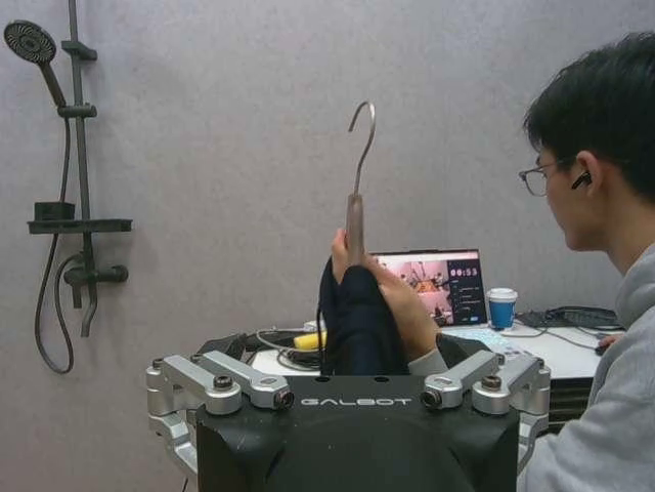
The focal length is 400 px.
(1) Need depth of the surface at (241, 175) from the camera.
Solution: The distance between the lens and the surface at (241, 175) is 1.335 m.
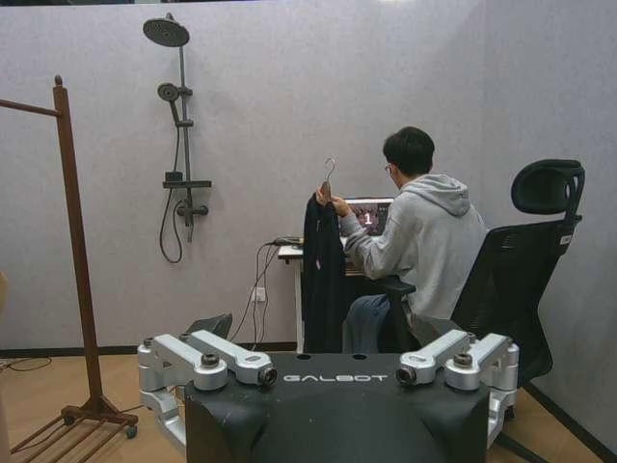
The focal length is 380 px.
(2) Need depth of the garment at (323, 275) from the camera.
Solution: The distance between the lens and the garment at (323, 275) is 1.405 m.
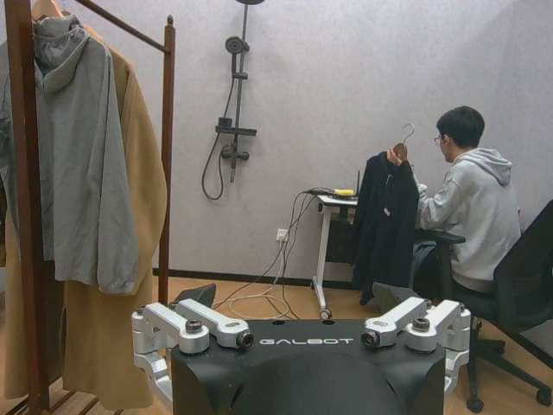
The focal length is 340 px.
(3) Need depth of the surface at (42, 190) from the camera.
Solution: The distance between the lens and the surface at (42, 190) is 1.003 m.
